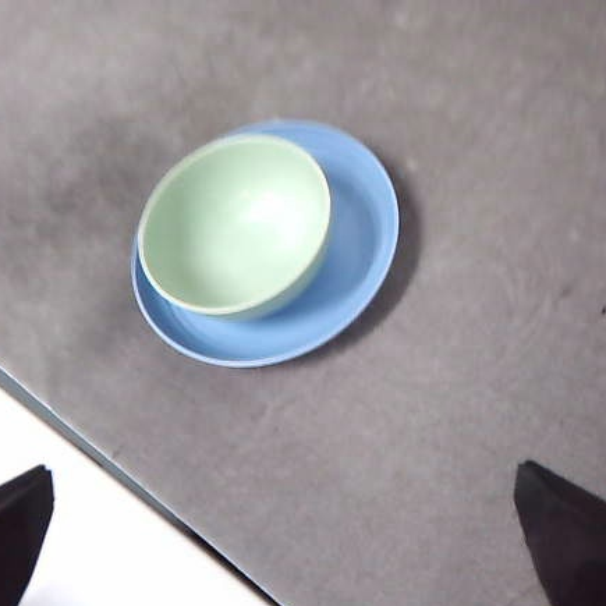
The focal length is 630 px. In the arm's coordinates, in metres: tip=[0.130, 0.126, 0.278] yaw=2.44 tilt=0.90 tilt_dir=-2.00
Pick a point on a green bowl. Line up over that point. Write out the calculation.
Green bowl: at (234, 222)
Going straight down, the gripper lands at: (436, 599)
Error right in the picture ≈ -0.120 m
Error up in the picture ≈ 0.264 m
Picture right, in the arm's axes = (cos(yaw), sin(yaw)) = (cos(2.44), sin(2.44)) = (-0.764, 0.645)
Picture up, in the arm's axes = (-sin(yaw), cos(yaw)) = (-0.645, -0.764)
Move = error right · picture right + error up · picture up = -0.120 · (-0.764, 0.645) + 0.264 · (-0.645, -0.764) = (-0.079, -0.279) m
Goal = tip + move = (0.130, 0.126) + (-0.079, -0.279) = (0.051, -0.153) m
Length of the move = √((-0.079)² + (-0.279)²) = 0.290 m
Lined up before moving (within 0.02 m)? 0.290 ≥ 0.02, so no
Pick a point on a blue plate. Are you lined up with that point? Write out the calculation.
Blue plate: at (354, 268)
Going straight down, the gripper lands at: (436, 599)
Error right in the picture ≈ -0.032 m
Error up in the picture ≈ 0.213 m
Picture right, in the arm's axes = (cos(yaw), sin(yaw)) = (cos(2.44), sin(2.44)) = (-0.764, 0.645)
Picture up, in the arm's axes = (-sin(yaw), cos(yaw)) = (-0.645, -0.764)
Move = error right · picture right + error up · picture up = -0.032 · (-0.764, 0.645) + 0.213 · (-0.645, -0.764) = (-0.113, -0.183) m
Goal = tip + move = (0.130, 0.126) + (-0.113, -0.183) = (0.017, -0.057) m
Length of the move = √((-0.113)² + (-0.183)²) = 0.215 m
Lined up (within 0.02 m)? 0.215 ≥ 0.02, so no
